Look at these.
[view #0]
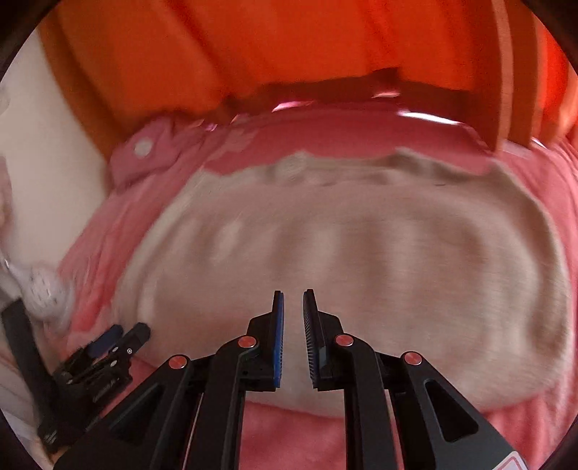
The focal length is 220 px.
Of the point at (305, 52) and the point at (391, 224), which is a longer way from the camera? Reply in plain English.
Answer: Of the pair the point at (305, 52) and the point at (391, 224), the one farther out is the point at (305, 52).
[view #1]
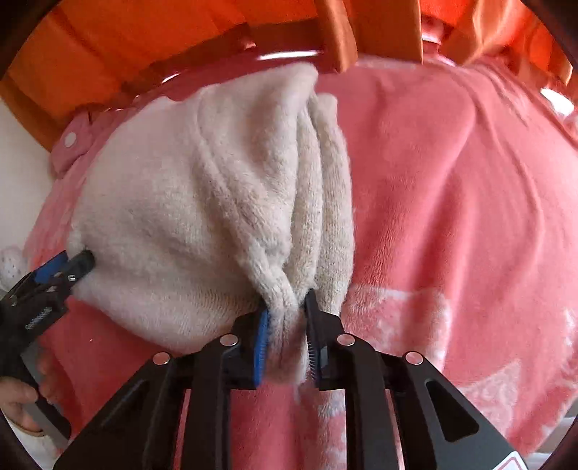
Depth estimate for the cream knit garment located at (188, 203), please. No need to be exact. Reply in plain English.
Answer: In this image, the depth of the cream knit garment located at (188, 203) is roughly 114 millimetres.
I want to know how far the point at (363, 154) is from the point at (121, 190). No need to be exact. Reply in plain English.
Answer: A string stretched from the point at (363, 154) to the point at (121, 190) would measure 208 millimetres.
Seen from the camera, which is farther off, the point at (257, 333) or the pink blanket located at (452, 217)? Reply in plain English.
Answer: When the point at (257, 333) and the pink blanket located at (452, 217) are compared by camera distance, the farther is the pink blanket located at (452, 217).
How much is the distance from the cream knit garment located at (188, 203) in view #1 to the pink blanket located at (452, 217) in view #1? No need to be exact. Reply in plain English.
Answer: From the cream knit garment located at (188, 203) in view #1 to the pink blanket located at (452, 217) in view #1 it is 203 millimetres.
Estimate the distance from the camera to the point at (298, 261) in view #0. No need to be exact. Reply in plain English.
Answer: The point at (298, 261) in view #0 has a depth from the camera of 196 millimetres.
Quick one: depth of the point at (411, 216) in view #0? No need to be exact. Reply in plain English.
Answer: The distance between the lens and the point at (411, 216) in view #0 is 200 millimetres.
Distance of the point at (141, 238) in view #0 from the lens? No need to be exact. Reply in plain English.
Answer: The estimated depth of the point at (141, 238) in view #0 from the camera is 301 millimetres.
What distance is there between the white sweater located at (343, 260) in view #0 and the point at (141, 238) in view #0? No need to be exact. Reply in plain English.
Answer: The white sweater located at (343, 260) in view #0 and the point at (141, 238) in view #0 are 312 millimetres apart.
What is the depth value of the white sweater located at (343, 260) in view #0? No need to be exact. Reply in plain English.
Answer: The camera depth at the white sweater located at (343, 260) in view #0 is 187 millimetres.
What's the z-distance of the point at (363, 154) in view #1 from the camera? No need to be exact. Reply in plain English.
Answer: The estimated depth of the point at (363, 154) in view #1 from the camera is 198 millimetres.
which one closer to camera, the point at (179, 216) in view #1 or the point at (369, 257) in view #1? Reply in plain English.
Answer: Out of the point at (179, 216) in view #1 and the point at (369, 257) in view #1, closest to the camera is the point at (179, 216) in view #1.
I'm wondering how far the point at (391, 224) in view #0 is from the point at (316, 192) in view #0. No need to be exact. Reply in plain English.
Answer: The 3D distance between the point at (316, 192) in view #0 and the point at (391, 224) in view #0 comes to 95 millimetres.
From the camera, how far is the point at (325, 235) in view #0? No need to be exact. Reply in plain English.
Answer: From the lens, the point at (325, 235) in view #0 is about 208 millimetres away.
